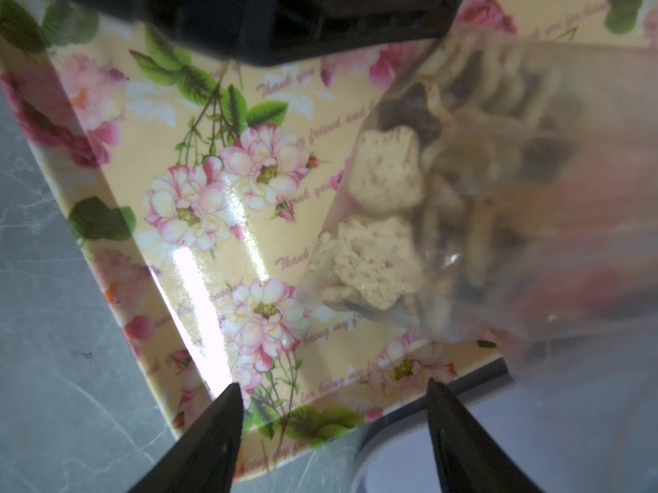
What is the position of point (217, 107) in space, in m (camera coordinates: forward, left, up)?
(0.118, 0.047, 0.055)

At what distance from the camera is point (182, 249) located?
12.3 centimetres

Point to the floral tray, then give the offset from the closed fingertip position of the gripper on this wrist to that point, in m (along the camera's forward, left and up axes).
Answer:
[201,128], offset (0.022, 0.057, 0.096)

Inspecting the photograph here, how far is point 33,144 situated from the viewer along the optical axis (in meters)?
0.105

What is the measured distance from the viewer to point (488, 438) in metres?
0.069

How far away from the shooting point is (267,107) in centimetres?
11.8

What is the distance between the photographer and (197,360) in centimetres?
12.8

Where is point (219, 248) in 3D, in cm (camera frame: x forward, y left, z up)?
(12.3, 4.8, -0.1)

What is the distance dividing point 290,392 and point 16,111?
0.489 feet

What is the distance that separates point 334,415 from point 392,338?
1.58 inches

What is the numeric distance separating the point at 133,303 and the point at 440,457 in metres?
0.125

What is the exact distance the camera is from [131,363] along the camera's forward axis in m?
0.130

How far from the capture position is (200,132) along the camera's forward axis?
0.118 m

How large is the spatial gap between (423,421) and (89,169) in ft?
0.589

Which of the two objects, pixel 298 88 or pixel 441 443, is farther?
pixel 298 88

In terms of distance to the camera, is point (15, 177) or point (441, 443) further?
point (15, 177)

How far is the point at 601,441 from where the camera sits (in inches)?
5.28
